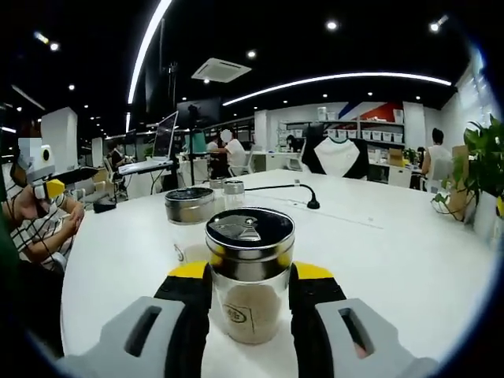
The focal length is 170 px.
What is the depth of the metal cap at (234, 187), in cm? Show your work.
Physical size ~ 4.2 cm
Edge pixels: (224, 187), (243, 187)
Size in the image = 243 - 224 = 19 px
Distance from the camera = focal length * physical size / size in the image = 170 * 4.2 / 19 = 37.6 cm
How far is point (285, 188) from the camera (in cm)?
65.1
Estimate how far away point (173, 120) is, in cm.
68.0
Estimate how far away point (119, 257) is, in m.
0.211
